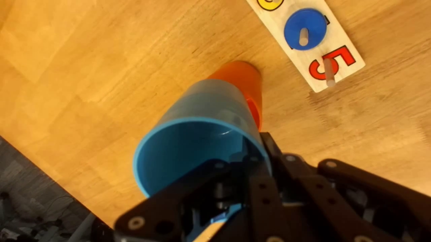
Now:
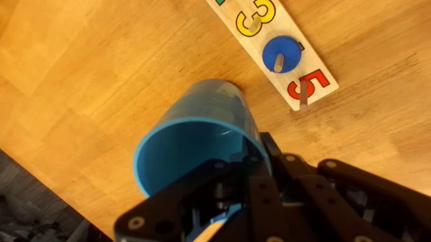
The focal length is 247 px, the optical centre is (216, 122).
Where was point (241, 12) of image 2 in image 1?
out of view
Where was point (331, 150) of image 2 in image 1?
[352, 136]
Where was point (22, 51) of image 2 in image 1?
[28, 34]
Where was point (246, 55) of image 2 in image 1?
[265, 33]
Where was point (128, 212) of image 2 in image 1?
on the gripper
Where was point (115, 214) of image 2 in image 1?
[121, 207]
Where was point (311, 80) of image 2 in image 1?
[336, 58]
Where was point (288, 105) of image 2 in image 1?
[308, 86]
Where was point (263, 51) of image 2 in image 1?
[285, 27]
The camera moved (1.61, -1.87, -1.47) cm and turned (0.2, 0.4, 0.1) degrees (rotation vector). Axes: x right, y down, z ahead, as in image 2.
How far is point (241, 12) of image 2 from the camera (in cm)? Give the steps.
Same point in image 1: out of view, so can't triangulate
Depth ≈ 24.5 cm
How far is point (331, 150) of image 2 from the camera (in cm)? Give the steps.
Same point in image 1: (352, 136)
Lens distortion: small
Corrected for the turn = (352, 136) rotated by (-0.2, -0.4, -0.1) degrees = (350, 137)
Shift in x = 350 − 331 = 19 px
Pixels from centre = 350 − 216 = 134 px
Depth = (focal length × move right − pixels from centre × move ahead) ÷ shift = (247 × 1.61 − 134 × (-1.47)) ÷ 19 = (397.67 − (-196.98)) ÷ 19 = 594.65 ÷ 19 = 31.3 cm
